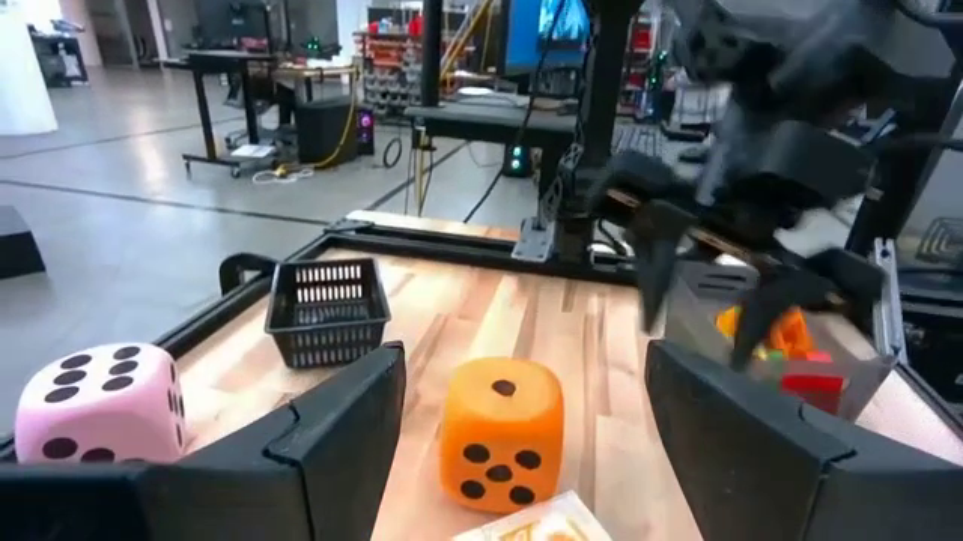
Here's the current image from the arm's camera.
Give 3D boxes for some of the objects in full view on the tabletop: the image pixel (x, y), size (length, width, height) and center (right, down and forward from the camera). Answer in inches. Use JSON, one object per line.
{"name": "orange dice", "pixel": [503, 426], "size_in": [3.0, 2.6, 3.4], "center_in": [0.5, 4.8, 13.5]}

